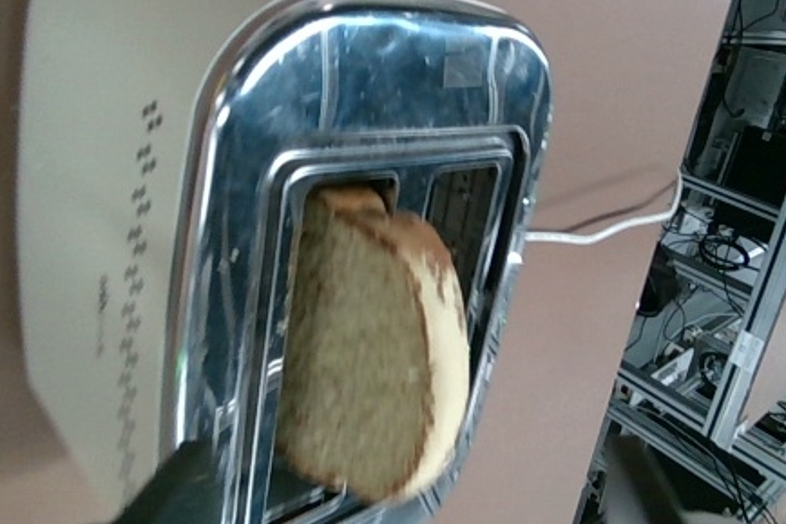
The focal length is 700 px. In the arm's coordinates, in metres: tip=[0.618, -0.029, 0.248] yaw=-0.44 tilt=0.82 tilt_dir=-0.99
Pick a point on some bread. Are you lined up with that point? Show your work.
Bread: at (373, 361)
Where the gripper would land, going straight down: (259, 314)
Error right in the picture ≈ 0.024 m
Error up in the picture ≈ -0.018 m
Picture right, in the arm's axes = (cos(yaw), sin(yaw)) = (cos(-0.44), sin(-0.44)) = (0.905, -0.426)
Picture up, in the arm's axes = (-sin(yaw), cos(yaw)) = (0.426, 0.905)
Move = error right × picture right + error up × picture up = 0.024 × (0.905, -0.426) + (-0.018) × (0.426, 0.905) = (0.014, -0.027) m
New position = tip + move = (0.618, -0.029) + (0.014, -0.027) = (0.632, -0.056) m
Distance to move = √(0.014² + (-0.027)²) = 0.030 m
Lined up (within 0.02 m)? 0.030 ≥ 0.02, so no
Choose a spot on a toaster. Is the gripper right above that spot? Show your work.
Toaster: at (102, 216)
Where the gripper would land, going straight down: (259, 314)
Error right in the picture ≈ -0.021 m
Error up in the picture ≈ 0.016 m
Picture right, in the arm's axes = (cos(yaw), sin(yaw)) = (cos(-0.44), sin(-0.44)) = (0.905, -0.426)
Picture up, in the arm's axes = (-sin(yaw), cos(yaw)) = (0.426, 0.905)
Move = error right × picture right + error up × picture up = -0.021 × (0.905, -0.426) + 0.016 × (0.426, 0.905) = (-0.012, 0.023) m
New position = tip + move = (0.618, -0.029) + (-0.012, 0.023) = (0.606, -0.006) m
Distance to move = √((-0.012)² + 0.023²) = 0.026 m
Lined up (within 0.02 m)? 0.026 ≥ 0.02, so no
